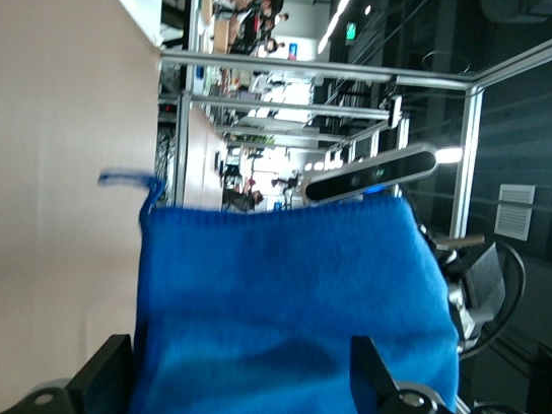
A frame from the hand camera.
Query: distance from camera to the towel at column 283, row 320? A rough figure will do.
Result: about 164 mm
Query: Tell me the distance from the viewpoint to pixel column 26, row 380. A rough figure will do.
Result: about 668 mm
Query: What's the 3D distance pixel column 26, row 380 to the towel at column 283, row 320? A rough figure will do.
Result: about 717 mm
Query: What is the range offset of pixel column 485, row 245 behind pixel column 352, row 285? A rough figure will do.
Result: about 187 mm
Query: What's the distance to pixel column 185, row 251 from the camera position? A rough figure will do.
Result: about 163 mm
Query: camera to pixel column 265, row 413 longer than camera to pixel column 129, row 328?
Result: no
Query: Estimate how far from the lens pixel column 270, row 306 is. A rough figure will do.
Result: about 165 mm
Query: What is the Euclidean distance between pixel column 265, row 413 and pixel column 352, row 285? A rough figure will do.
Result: about 63 mm
